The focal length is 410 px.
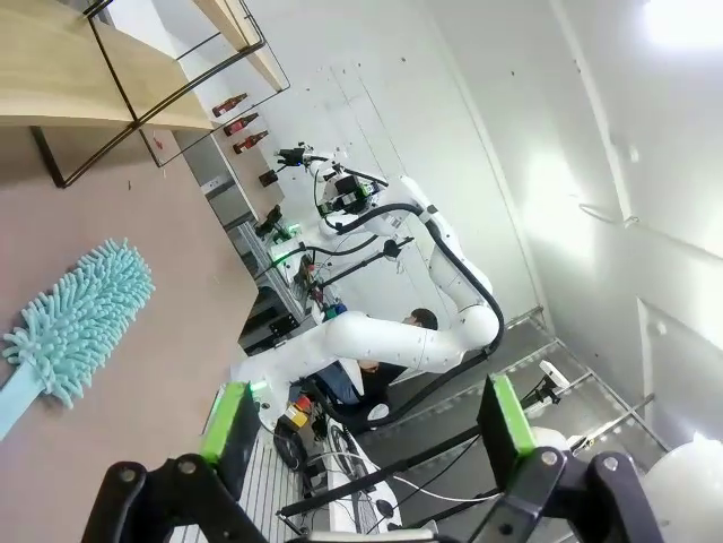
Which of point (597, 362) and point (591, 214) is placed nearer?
point (591, 214)

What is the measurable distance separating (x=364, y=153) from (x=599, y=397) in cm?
291.2

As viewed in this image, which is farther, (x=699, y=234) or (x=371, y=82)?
(x=371, y=82)

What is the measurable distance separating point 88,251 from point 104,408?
233 millimetres

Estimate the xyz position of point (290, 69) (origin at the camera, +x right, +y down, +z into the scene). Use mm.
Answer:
(-621, -1813, 3231)

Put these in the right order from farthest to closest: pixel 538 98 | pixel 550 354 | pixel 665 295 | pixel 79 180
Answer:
pixel 550 354
pixel 538 98
pixel 665 295
pixel 79 180

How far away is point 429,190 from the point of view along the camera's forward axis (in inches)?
145.09

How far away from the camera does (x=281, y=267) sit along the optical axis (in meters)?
2.108

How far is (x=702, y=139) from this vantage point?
123.4 cm

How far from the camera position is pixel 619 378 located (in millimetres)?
2876

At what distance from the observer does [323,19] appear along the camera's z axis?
3.077 m

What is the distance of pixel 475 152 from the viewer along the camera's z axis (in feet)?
11.725

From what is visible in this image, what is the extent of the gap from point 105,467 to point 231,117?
2.257m

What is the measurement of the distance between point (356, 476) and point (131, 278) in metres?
1.020

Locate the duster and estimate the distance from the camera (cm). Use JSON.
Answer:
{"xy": [78, 322], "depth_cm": 37.7}

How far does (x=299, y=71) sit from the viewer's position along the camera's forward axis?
324.4cm

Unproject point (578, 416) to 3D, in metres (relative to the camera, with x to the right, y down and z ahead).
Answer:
(1.715, 1.097, 2.815)

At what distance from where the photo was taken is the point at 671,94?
1283mm
